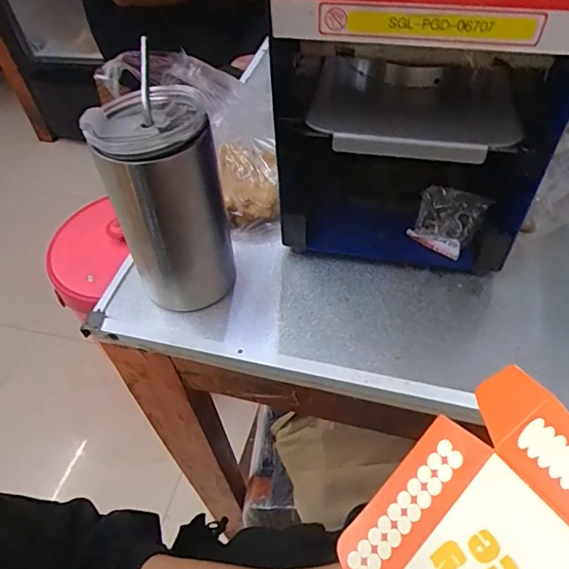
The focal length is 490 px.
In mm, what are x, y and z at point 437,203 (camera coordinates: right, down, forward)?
(140, -74, 452)

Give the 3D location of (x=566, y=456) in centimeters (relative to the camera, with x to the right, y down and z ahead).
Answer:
(11.4, 7.0, 19.9)

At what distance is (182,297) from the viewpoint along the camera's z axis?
43.3 cm

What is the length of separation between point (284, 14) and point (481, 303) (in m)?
0.286

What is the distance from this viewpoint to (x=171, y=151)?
325 millimetres

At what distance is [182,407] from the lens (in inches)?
21.23

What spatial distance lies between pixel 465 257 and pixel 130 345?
316mm

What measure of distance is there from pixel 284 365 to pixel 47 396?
1.459 metres

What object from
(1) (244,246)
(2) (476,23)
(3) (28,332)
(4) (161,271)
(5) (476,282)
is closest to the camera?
(2) (476,23)

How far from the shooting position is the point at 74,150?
2421 millimetres

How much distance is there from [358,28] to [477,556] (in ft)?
0.991

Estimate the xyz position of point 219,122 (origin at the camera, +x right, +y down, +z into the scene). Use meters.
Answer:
(-0.073, -0.183, 0.556)

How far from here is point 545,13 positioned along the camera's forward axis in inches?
11.07

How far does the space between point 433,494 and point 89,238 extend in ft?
3.278

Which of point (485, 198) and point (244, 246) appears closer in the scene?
point (485, 198)

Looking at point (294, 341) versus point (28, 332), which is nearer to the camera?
point (294, 341)

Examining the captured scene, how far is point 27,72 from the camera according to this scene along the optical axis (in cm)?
227.2

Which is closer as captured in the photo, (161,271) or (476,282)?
(161,271)

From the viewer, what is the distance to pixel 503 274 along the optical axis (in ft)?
1.504

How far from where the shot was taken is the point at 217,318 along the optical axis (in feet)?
1.436

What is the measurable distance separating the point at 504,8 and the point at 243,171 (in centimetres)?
29.7

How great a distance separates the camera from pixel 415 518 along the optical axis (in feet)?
0.800

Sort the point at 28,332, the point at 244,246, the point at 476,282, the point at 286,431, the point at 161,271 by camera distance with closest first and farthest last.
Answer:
1. the point at 161,271
2. the point at 476,282
3. the point at 244,246
4. the point at 286,431
5. the point at 28,332
